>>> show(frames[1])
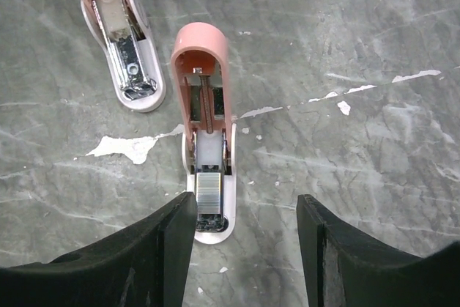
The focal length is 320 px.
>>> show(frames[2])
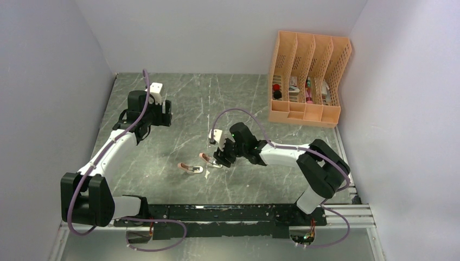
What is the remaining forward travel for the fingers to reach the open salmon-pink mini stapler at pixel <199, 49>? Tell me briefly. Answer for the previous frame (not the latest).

26 mm ahead.

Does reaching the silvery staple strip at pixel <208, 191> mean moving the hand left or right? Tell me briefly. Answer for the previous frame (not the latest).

Confirmed: left.

